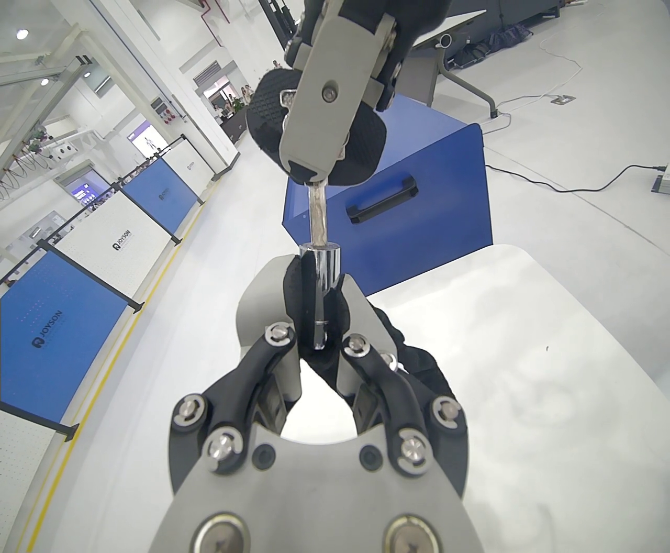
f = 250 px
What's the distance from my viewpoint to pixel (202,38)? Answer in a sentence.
The depth of pixel (202,38) is 212.0 in.

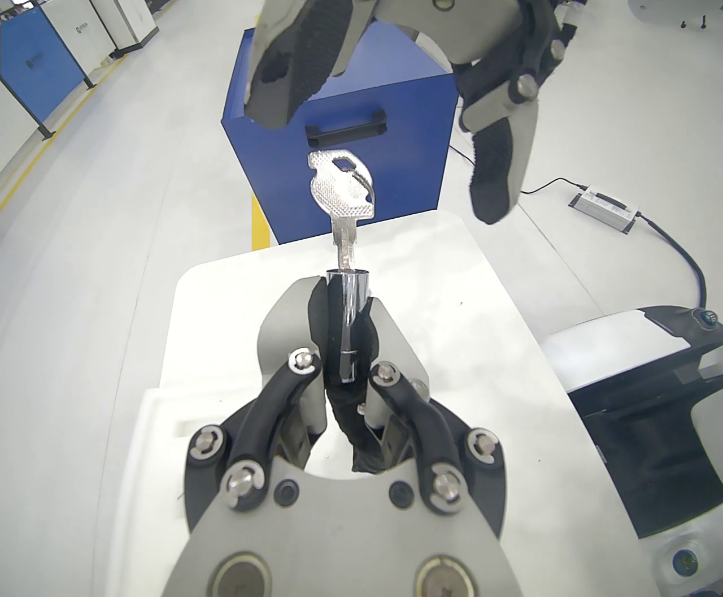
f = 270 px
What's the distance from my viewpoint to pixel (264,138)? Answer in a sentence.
The depth of pixel (264,138) is 18.3 in.

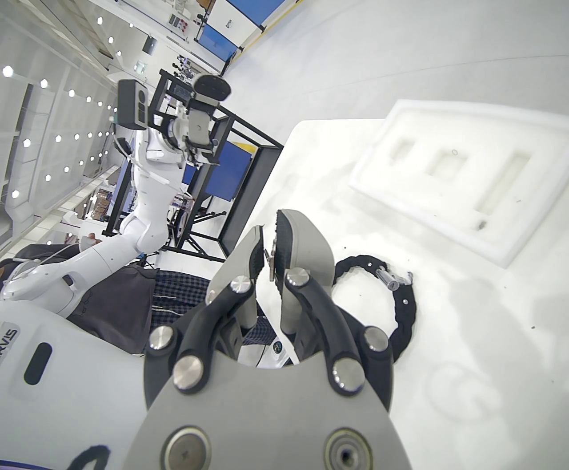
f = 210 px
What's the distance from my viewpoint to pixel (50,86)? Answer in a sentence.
The depth of pixel (50,86) is 159.9 in.

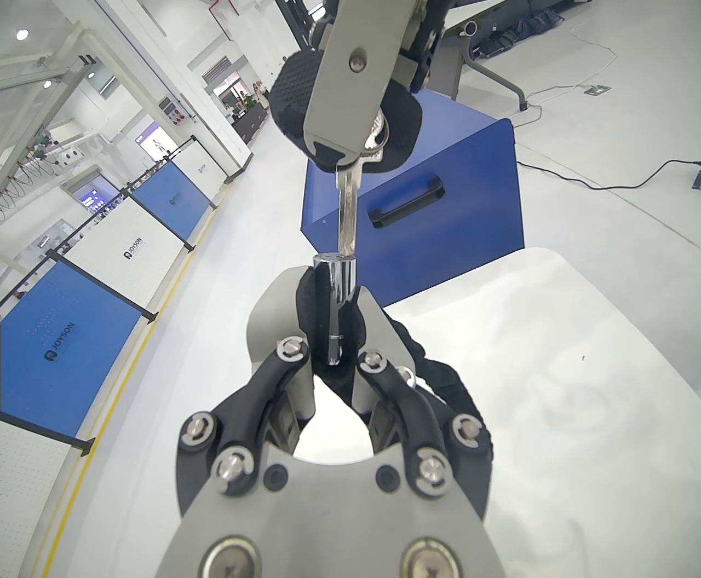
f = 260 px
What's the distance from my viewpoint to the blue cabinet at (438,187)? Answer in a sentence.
The depth of the blue cabinet at (438,187) is 17.9 in.

